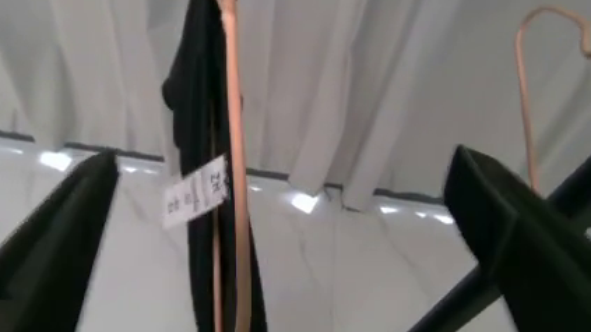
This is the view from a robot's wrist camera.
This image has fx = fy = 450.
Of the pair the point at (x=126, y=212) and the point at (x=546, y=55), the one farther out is the point at (x=126, y=212).
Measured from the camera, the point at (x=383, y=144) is 1.185m away.
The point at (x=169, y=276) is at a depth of 1.153m.
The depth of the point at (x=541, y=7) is 0.953m.
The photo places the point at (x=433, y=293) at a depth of 1.265m.
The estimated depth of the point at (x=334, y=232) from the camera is 1.330m.
